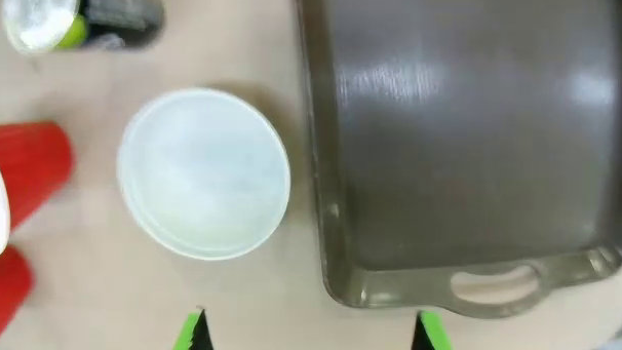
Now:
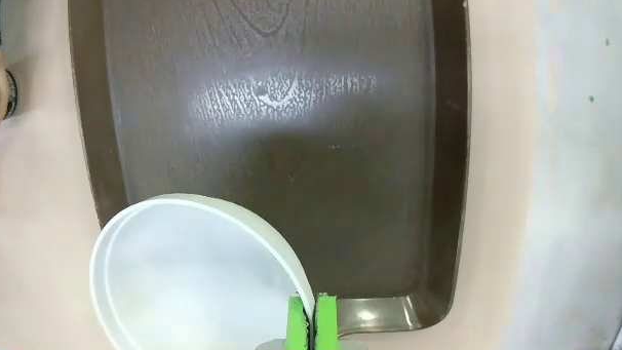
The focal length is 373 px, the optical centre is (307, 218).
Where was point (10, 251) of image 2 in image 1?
[119, 234]
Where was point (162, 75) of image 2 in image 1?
[405, 10]
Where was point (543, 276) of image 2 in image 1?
hidden
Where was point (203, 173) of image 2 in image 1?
[443, 123]
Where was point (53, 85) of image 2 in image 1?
[235, 7]
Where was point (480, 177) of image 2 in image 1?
out of view
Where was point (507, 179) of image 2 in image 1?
out of view
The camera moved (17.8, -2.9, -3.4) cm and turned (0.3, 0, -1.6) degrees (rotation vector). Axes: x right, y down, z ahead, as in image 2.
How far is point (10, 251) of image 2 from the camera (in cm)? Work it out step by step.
Match in image 1: (119, 234)
Lens distortion: too large to triangulate
Depth ≈ 33.5 cm
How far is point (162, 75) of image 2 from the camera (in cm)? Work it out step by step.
Match in image 1: (405, 10)
Lens distortion: too large to triangulate
Depth ≈ 25.2 cm
